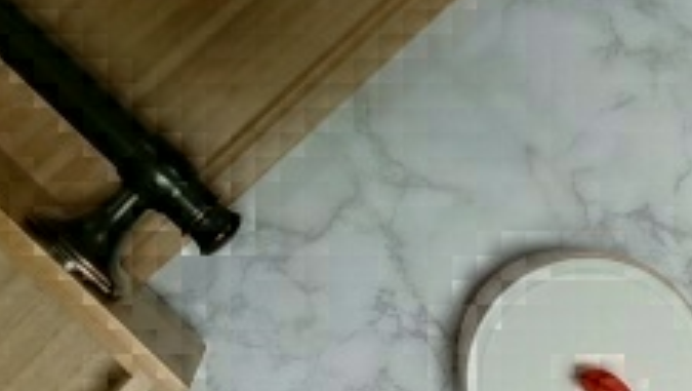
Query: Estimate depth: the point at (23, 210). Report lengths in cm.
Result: 39.8cm
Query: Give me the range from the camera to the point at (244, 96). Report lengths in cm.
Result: 46.8cm
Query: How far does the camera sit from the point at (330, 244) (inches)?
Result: 19.5in
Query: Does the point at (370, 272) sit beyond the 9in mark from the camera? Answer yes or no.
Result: yes
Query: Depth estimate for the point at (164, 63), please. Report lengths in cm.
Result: 46.4cm
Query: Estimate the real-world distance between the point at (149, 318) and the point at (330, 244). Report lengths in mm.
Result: 111mm
